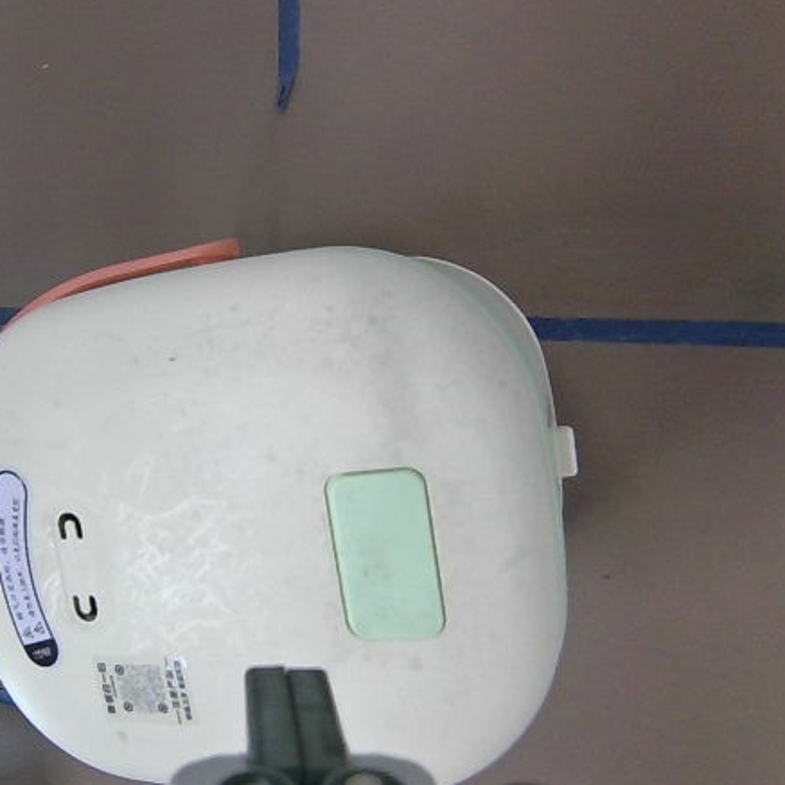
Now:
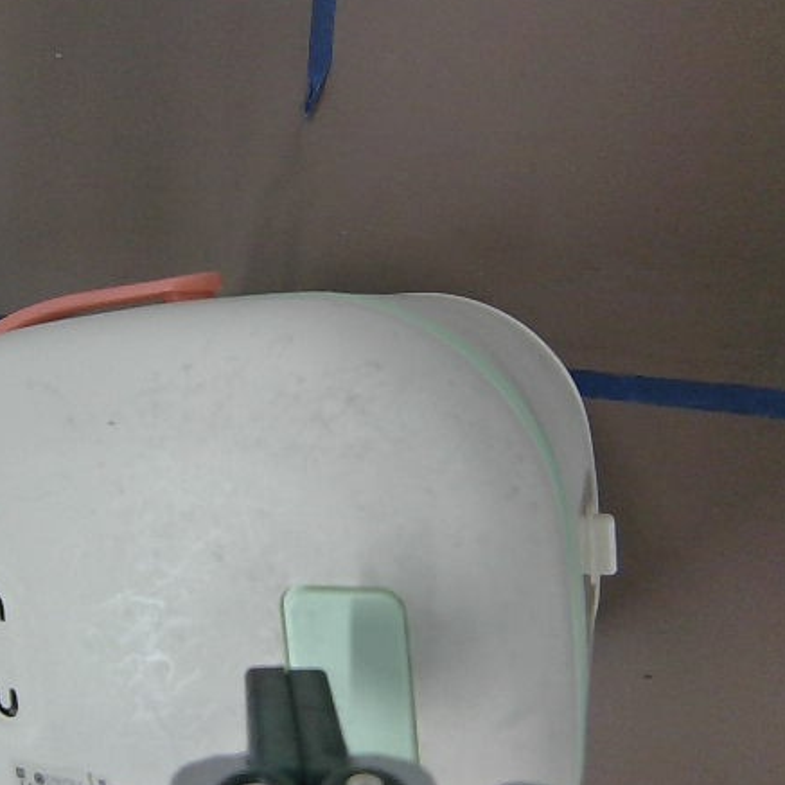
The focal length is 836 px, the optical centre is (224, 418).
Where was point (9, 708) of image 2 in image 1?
[89, 613]
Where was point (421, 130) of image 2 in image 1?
[383, 117]
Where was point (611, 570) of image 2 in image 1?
[572, 472]
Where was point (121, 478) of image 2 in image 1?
[183, 403]
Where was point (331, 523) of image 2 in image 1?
[362, 420]
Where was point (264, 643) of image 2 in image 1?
[312, 524]
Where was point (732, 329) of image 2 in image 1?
[655, 272]
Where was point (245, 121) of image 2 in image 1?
[225, 116]
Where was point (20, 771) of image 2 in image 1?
[101, 666]
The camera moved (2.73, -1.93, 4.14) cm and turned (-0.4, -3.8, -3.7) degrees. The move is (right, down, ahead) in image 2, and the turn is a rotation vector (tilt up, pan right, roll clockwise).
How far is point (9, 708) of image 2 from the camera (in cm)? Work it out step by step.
In image 1: (89, 613)
Lens distortion: small
With the camera's turn undone = (89, 613) rotated by (0.4, 3.8, 3.7) degrees = (134, 598)
Parallax in x = 134 - 9 = 125 px
Pixels from centre = 134 - 224 = -90 px
Depth = (focal length * move right - pixels from centre * move ahead) / parallax = (836 * 2.73 - (-90) * 4.14) / 125 = (2282.28 - (-372.6)) / 125 = 2654.88 / 125 = 21.2 cm
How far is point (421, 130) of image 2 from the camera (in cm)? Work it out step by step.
In image 1: (383, 117)
Lens distortion: small
With the camera's turn undone = (383, 117) rotated by (0.4, 3.8, 3.7) degrees = (462, 118)
Parallax in x = 462 - 421 = 41 px
Pixels from centre = 462 - 224 = 238 px
Depth = (focal length * move right - pixels from centre * move ahead) / parallax = (836 * 2.73 - 238 * 4.14) / 41 = (2282.28 - 985.32) / 41 = 1296.96 / 41 = 31.6 cm
